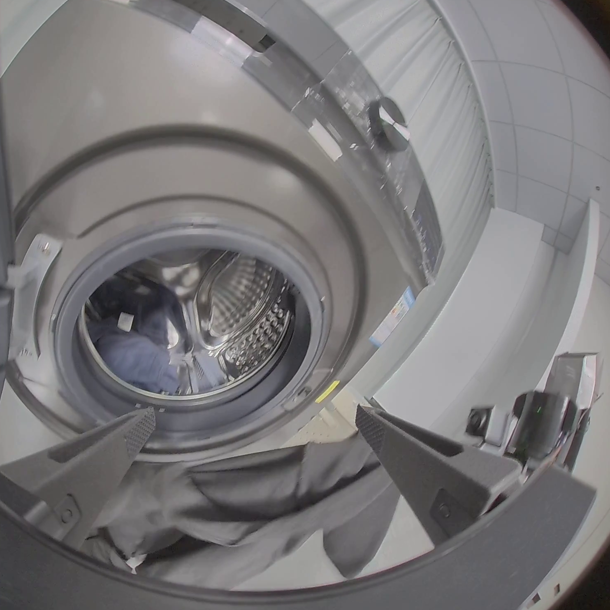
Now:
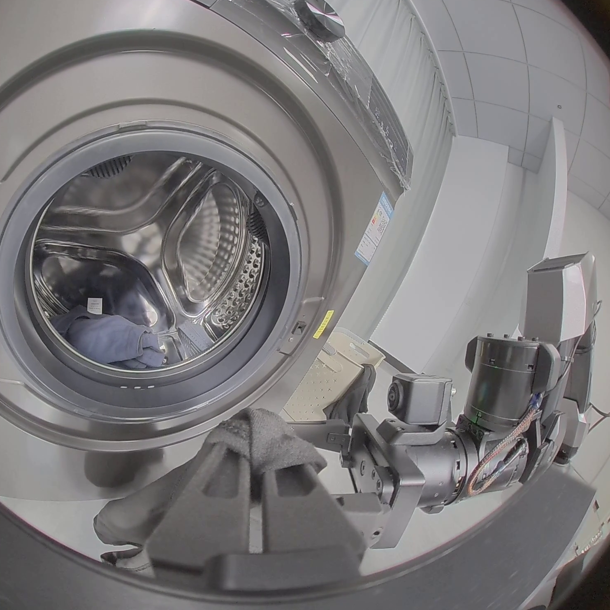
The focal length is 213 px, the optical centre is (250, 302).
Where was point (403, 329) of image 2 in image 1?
[408, 393]
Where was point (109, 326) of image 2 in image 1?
[137, 347]
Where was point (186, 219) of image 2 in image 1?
[225, 264]
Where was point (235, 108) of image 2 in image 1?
[294, 213]
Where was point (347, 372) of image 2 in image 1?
[341, 430]
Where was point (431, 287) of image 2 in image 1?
[444, 356]
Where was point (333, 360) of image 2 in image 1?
[331, 417]
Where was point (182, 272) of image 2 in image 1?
[210, 306]
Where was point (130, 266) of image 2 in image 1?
[163, 292]
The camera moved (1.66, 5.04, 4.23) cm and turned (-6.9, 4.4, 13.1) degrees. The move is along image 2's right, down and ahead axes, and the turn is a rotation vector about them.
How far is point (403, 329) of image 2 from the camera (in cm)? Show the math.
In image 1: (408, 393)
Lens distortion: too large to triangulate
Depth by eye ~ 194.1 cm
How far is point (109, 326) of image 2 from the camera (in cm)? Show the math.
In image 1: (137, 347)
Lens distortion: too large to triangulate
Depth by eye ~ 31.9 cm
